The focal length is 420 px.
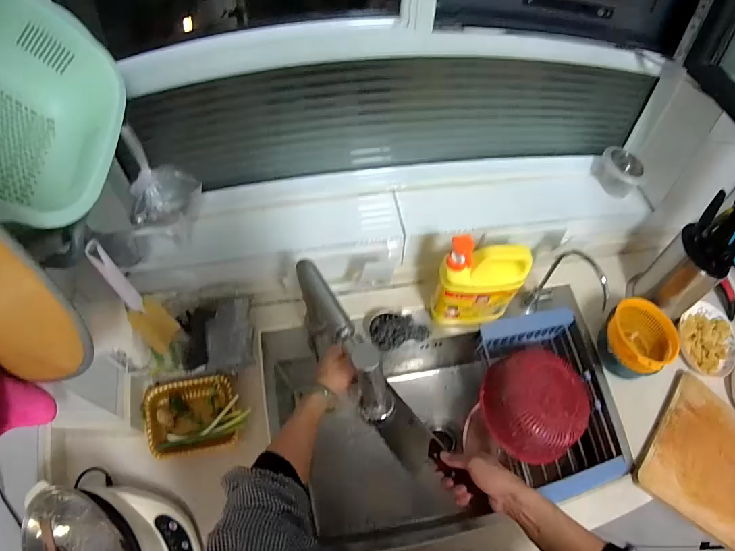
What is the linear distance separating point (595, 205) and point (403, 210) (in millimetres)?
432

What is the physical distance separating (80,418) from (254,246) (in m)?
0.505

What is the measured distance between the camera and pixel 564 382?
28.30 inches

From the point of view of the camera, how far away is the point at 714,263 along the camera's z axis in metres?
0.607

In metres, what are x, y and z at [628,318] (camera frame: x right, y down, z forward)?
(0.521, 0.089, 0.713)

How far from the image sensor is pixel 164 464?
2.102 feet

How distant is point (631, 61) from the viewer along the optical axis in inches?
22.90

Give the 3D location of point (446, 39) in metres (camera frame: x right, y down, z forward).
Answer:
(0.111, -0.355, 0.542)

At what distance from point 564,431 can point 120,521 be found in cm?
81.6

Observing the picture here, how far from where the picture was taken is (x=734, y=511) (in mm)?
519

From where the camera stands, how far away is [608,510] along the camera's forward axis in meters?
0.594

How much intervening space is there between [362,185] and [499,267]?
0.291 m

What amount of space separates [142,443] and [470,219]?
76.3 cm

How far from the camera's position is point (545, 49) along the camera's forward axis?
1.852ft

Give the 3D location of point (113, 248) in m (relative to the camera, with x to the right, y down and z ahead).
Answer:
(-0.419, -0.043, 0.590)

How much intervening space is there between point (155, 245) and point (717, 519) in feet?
4.257

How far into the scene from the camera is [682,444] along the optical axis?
0.619m

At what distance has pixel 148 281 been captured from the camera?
2.487 feet
